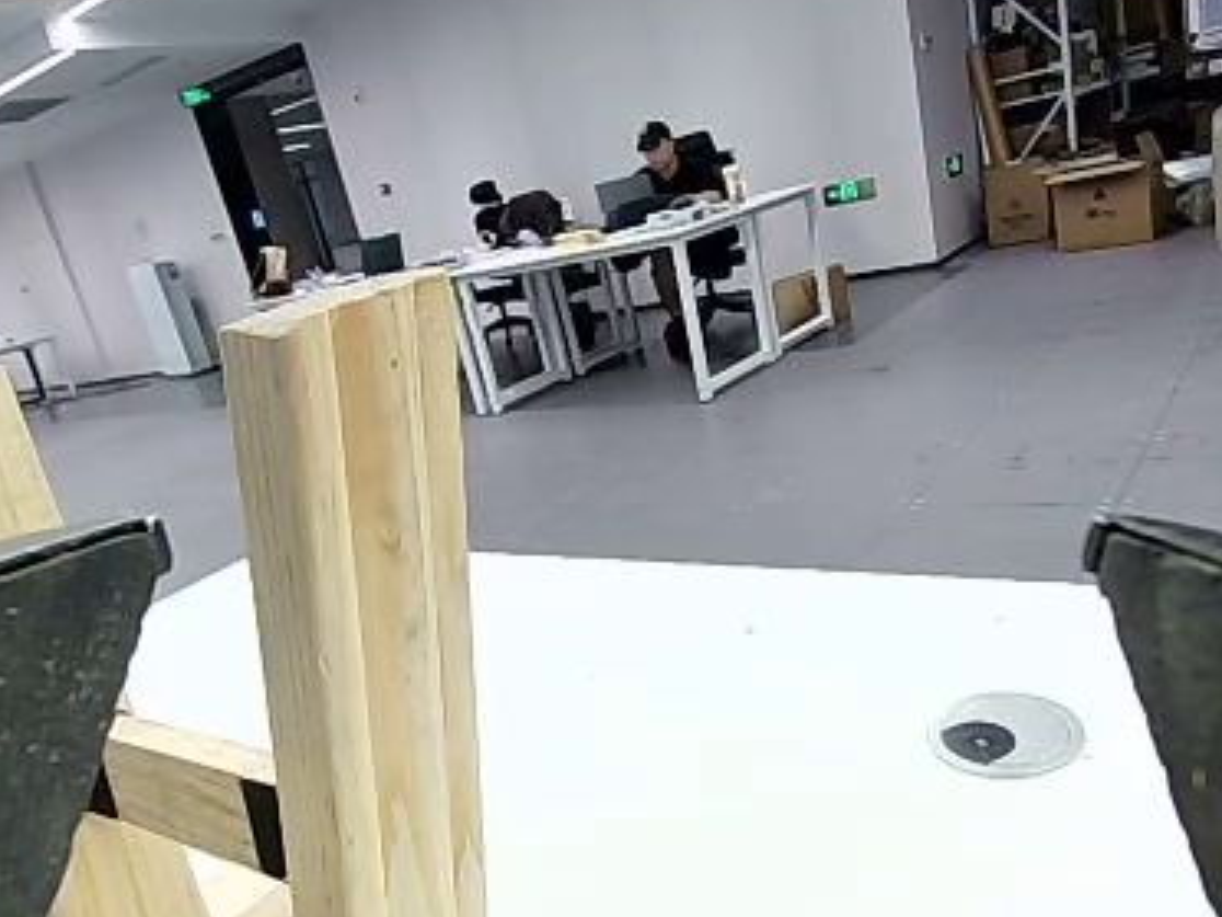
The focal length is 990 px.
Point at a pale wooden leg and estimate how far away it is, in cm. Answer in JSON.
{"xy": [353, 455], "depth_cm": 15.7}
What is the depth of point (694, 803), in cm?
40.5
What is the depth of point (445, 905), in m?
0.19
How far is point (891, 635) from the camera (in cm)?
49.1
